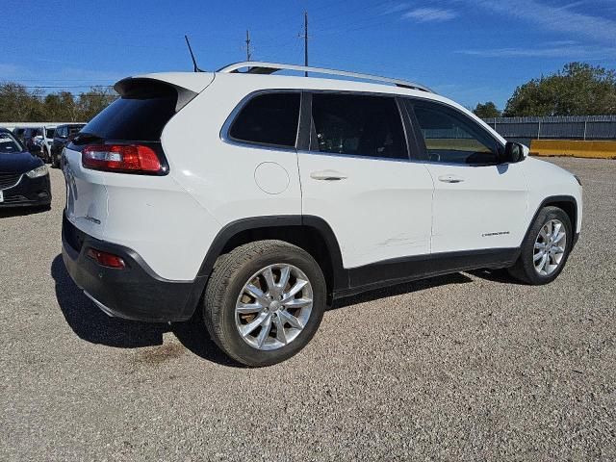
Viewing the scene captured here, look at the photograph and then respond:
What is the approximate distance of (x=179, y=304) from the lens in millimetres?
2896

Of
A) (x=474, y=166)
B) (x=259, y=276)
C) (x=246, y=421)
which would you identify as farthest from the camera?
(x=474, y=166)

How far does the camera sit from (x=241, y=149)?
2922 mm

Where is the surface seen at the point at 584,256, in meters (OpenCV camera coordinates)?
(3.33, 0.31, 5.84)

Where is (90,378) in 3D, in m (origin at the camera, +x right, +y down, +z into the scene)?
(-1.37, 0.93, 3.05)

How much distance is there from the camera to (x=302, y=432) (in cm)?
254

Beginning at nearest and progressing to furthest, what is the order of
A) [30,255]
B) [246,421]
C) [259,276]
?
[246,421] < [259,276] < [30,255]

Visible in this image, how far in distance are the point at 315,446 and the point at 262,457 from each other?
27 centimetres

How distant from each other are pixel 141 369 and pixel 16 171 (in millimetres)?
6661

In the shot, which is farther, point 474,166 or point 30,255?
point 30,255

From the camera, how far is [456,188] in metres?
3.89

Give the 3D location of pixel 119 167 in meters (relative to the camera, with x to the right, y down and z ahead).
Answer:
(-1.06, -0.36, 2.73)

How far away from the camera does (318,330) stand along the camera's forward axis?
3766mm

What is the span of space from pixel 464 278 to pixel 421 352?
6.25 feet

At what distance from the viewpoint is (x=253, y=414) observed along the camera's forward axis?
2.70m

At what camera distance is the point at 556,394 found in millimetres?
2871

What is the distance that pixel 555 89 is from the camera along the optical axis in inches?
2254

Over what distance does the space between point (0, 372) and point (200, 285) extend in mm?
1457

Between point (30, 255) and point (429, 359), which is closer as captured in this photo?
point (429, 359)

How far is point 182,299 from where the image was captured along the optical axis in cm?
289

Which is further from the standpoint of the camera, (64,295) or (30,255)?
(30,255)

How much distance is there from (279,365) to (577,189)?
3.66 metres

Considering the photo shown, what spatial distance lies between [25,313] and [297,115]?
2857 mm
